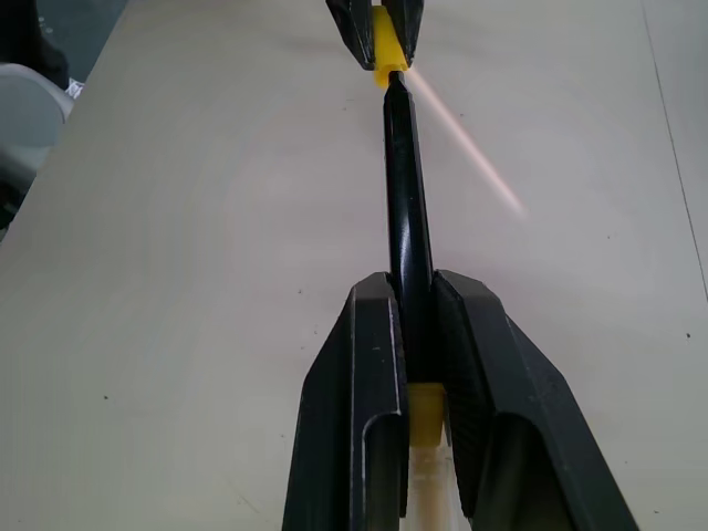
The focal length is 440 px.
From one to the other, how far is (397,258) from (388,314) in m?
0.026

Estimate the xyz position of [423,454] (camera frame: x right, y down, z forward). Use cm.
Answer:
(1.3, 3.4, 7.8)

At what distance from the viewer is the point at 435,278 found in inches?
3.65

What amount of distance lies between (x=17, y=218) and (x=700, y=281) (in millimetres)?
391

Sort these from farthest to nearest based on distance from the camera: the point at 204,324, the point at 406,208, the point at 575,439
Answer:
1. the point at 204,324
2. the point at 406,208
3. the point at 575,439

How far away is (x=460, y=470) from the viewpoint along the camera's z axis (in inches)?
2.72

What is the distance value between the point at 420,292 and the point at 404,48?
0.077 metres

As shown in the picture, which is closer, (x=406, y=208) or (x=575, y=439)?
(x=575, y=439)

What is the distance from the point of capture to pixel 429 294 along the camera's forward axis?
91 mm

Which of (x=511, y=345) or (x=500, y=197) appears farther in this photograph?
(x=500, y=197)

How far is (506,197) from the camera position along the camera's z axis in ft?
0.833

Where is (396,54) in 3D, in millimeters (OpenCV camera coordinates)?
(14, -61, 127)

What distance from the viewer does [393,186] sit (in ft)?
0.347

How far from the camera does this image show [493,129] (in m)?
0.275

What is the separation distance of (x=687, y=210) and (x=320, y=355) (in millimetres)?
317

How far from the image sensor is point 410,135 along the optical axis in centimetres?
11.3

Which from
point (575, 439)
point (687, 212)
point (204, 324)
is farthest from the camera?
point (687, 212)

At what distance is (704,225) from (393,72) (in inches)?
10.68

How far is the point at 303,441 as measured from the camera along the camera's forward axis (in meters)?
0.059

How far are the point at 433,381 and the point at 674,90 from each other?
38.2 cm

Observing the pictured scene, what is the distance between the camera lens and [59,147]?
0.250 metres

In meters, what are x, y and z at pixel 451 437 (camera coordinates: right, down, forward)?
(0.017, 0.029, 0.073)
